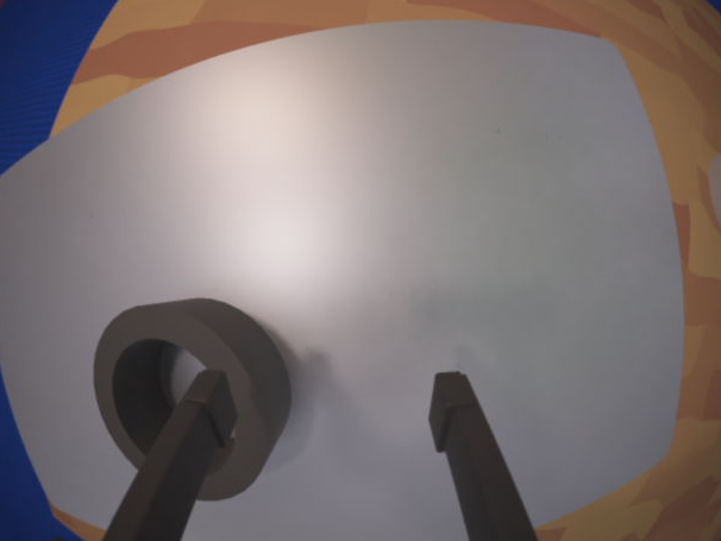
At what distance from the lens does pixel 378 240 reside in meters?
0.174

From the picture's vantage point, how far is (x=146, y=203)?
0.581ft

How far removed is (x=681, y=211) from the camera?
0.554ft

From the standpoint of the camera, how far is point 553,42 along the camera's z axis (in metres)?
0.172

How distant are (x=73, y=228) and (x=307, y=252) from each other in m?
0.196

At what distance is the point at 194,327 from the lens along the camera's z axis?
0.127 meters

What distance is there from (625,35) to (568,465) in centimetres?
38.1

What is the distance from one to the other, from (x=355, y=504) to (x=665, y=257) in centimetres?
29.0

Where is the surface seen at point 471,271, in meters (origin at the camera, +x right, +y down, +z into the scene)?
(0.062, 0.001, 0.172)

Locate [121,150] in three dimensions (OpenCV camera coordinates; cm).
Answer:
(-17.5, -8.7, 17.8)

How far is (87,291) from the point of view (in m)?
0.178

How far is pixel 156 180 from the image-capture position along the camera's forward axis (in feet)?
0.581

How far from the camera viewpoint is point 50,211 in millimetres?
180

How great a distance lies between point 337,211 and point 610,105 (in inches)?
8.90

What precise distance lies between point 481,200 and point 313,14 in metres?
0.175

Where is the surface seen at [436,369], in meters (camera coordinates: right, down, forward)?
(0.042, 0.056, 0.172)

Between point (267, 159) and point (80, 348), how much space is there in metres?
0.206

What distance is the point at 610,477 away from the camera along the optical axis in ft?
0.551
